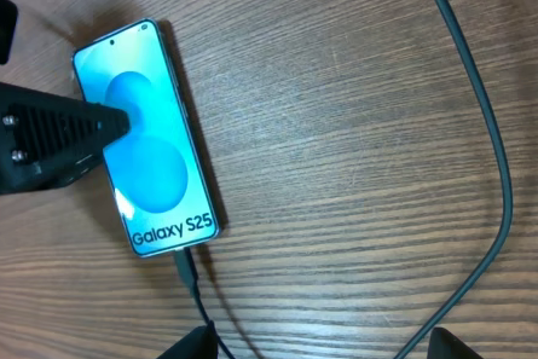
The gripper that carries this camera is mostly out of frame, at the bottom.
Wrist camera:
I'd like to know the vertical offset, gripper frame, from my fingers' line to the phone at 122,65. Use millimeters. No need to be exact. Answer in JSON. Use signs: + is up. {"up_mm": 47}
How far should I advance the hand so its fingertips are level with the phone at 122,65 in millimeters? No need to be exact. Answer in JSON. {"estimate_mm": 192}
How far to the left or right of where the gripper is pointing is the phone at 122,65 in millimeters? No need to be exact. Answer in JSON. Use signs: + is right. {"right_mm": -129}
